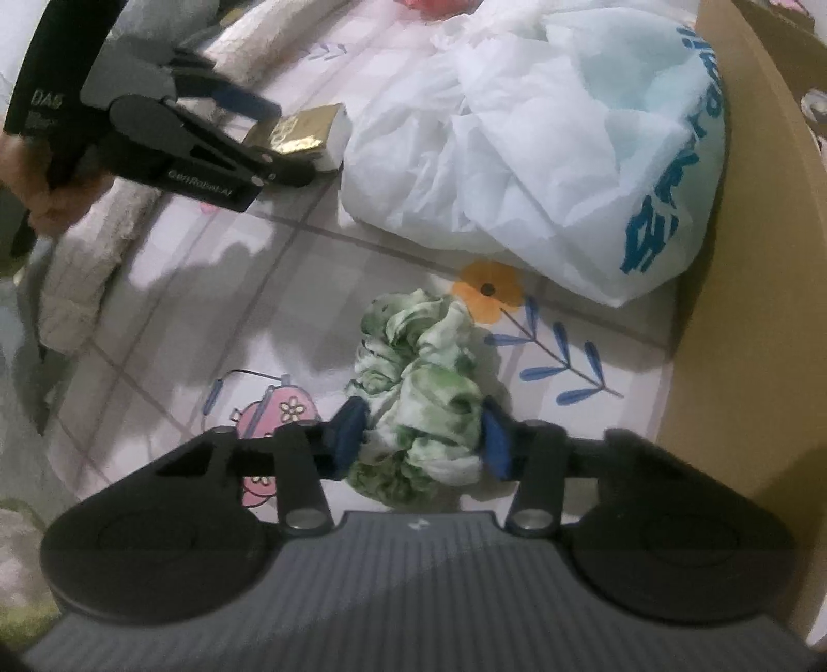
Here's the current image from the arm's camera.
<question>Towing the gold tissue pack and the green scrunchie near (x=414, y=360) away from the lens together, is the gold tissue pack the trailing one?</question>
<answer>No.</answer>
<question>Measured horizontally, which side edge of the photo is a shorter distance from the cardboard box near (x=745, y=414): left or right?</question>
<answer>Right.</answer>
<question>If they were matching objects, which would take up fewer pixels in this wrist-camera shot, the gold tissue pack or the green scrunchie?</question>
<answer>The gold tissue pack.</answer>
